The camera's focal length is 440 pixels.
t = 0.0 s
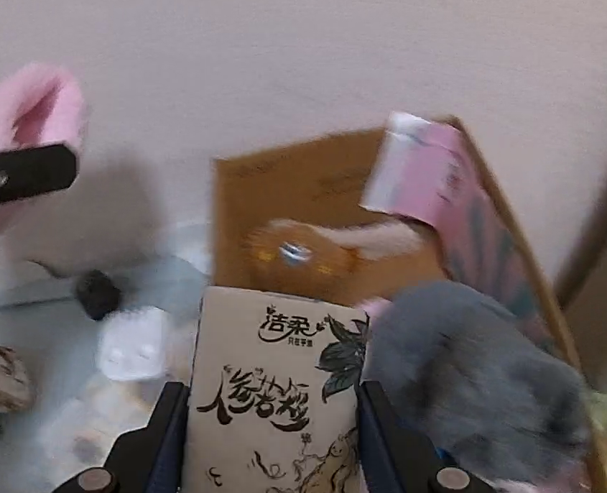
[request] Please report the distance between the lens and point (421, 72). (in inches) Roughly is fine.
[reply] Estimated at 10 inches.
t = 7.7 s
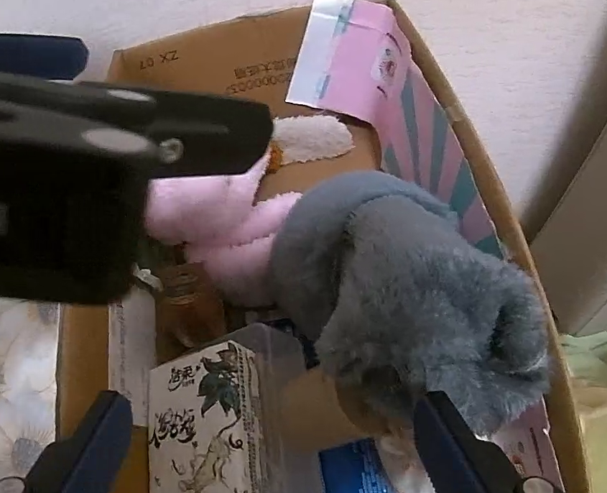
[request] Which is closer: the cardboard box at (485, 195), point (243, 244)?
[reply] Looks like the cardboard box at (485, 195).
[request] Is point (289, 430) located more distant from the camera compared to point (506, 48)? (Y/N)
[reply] N
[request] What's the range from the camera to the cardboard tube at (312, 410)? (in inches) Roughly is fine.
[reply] 6 inches, roughly.
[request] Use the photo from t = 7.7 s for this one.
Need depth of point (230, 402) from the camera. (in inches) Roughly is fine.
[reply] The depth is 6 inches.
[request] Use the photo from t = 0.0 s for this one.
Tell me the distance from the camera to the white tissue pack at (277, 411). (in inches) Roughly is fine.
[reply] It's 4 inches away.
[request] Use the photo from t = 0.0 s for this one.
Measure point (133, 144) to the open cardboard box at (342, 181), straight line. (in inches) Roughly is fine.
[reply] That's roughly 6 inches.
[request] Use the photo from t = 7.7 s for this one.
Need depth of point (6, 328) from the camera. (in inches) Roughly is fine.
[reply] That's 10 inches.
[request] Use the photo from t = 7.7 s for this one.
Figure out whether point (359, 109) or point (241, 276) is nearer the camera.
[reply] Point (241, 276) is the nearer one.
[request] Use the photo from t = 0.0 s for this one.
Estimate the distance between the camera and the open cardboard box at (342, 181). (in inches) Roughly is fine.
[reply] Depth: 12 inches.
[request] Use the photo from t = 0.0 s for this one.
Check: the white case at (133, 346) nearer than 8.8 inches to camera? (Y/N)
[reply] N
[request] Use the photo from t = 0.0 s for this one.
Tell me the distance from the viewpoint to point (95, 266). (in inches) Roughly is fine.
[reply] Roughly 14 inches from the viewpoint.
